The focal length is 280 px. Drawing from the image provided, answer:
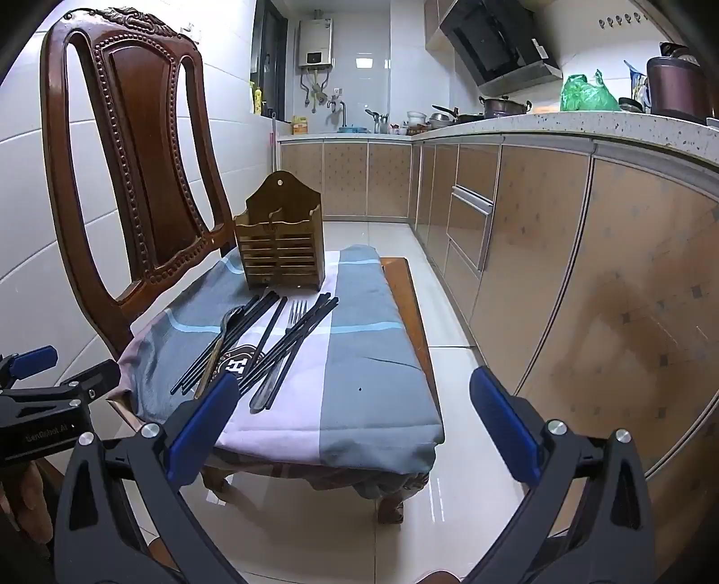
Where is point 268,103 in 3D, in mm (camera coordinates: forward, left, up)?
(2004, 791, 1715)

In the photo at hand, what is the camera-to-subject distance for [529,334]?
581mm

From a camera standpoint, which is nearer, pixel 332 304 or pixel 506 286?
pixel 332 304

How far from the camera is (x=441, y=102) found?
78.63 inches

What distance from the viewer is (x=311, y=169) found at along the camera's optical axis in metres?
2.220

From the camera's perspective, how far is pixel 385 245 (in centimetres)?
193.9

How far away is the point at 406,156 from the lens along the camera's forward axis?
6.974 feet

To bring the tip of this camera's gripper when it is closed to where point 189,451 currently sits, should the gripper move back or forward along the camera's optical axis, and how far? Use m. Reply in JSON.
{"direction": "back", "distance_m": 0.067}

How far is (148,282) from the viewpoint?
32.6 cm

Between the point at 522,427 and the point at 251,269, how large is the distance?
477mm

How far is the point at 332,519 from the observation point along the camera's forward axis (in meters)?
0.462

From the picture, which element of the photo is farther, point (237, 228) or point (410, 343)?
point (237, 228)

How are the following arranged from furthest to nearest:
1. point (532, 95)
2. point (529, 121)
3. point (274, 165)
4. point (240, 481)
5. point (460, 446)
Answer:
point (274, 165) → point (532, 95) → point (460, 446) → point (240, 481) → point (529, 121)

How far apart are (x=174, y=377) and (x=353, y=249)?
445mm

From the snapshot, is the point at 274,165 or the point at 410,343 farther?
the point at 274,165

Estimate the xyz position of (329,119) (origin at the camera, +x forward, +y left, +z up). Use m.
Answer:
(2.393, 0.269, 1.745)

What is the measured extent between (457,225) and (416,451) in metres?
1.052

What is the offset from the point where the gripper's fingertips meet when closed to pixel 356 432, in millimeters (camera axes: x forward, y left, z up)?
(100, 1, -92)

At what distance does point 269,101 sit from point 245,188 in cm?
119.7

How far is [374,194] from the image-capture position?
2320mm

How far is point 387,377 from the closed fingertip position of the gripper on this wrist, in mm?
167

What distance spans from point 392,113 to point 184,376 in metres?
2.550

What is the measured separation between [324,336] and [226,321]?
15.4 centimetres

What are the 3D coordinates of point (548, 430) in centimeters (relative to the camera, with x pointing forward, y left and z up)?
(6.0, -5.8, -4.1)

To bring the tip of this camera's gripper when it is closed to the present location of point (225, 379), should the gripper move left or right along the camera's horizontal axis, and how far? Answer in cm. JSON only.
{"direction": "left", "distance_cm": 5.2}

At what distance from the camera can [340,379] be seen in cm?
28.7

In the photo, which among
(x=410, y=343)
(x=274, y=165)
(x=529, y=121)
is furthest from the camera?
(x=274, y=165)
